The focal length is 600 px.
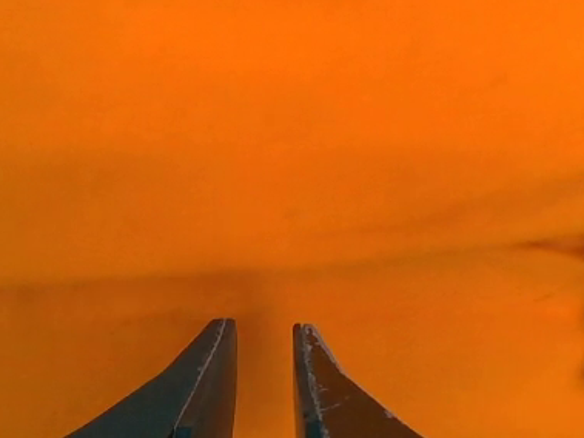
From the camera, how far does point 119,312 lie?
0.164 meters

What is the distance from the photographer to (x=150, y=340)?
6.55 inches

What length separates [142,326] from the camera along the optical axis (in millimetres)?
166

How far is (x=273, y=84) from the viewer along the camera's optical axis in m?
0.167

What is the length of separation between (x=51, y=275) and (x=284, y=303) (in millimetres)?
64

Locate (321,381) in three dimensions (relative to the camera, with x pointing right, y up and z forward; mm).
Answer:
(5, -28, 103)

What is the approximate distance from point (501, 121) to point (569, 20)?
3.7cm

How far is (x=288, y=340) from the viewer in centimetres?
17.5

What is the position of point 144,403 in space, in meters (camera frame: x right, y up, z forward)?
(-0.023, -0.029, 0.092)

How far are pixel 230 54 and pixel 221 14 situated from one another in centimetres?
1.1

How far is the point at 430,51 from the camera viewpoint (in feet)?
0.575

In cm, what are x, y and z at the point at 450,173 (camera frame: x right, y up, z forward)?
(4.7, 1.3, 18.0)

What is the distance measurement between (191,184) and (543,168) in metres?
0.107

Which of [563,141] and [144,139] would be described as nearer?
[144,139]

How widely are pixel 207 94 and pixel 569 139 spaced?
4.38 inches

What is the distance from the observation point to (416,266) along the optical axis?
0.182 m

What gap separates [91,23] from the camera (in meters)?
0.155

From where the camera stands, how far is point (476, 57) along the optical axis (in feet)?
0.584

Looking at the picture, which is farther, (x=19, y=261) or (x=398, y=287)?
(x=398, y=287)

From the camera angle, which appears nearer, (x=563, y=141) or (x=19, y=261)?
(x=19, y=261)

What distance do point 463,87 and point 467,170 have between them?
0.025 m
